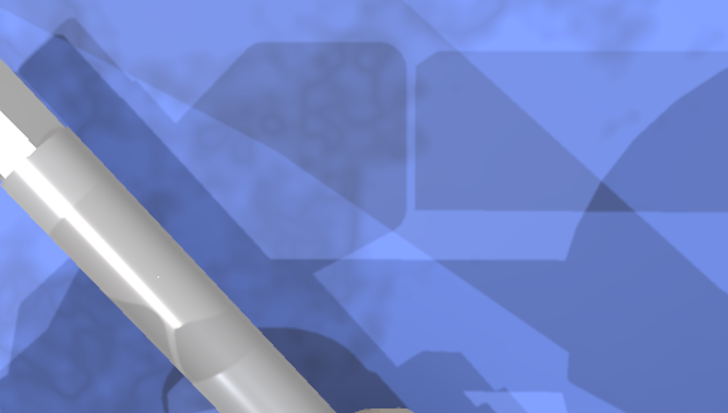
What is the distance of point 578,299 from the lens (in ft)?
0.369

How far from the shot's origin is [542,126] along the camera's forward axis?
4.24 inches

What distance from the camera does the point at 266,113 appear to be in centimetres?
10.8

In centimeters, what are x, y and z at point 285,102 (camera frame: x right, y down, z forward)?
(-0.9, -1.2, 10.7)

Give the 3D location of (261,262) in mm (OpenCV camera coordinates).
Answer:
(-12, 7, 112)

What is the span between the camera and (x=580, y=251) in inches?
4.38

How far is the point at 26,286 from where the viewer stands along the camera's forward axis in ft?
0.371

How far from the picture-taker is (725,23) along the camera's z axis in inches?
4.13

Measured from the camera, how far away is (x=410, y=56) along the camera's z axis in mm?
106

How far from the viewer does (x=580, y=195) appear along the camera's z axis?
110mm

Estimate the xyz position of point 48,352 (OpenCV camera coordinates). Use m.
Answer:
(-0.040, 0.018, 0.115)

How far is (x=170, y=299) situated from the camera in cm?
9.6
